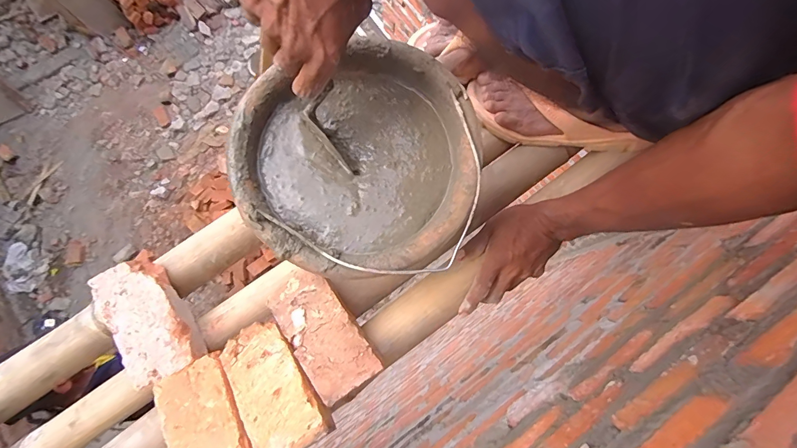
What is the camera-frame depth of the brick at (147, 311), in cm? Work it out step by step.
Edge pixels: (117, 264), (176, 372)
Physical span parallel to the image plane ≈ 15.7 cm
Span in the image = √((176 − 117)² + (372 − 264)²) = 123 px
Focal length ≈ 370 px
Distance from the camera = focal length × physical span ÷ span in the image = 370 × 15.7 ÷ 123 = 47.2 cm
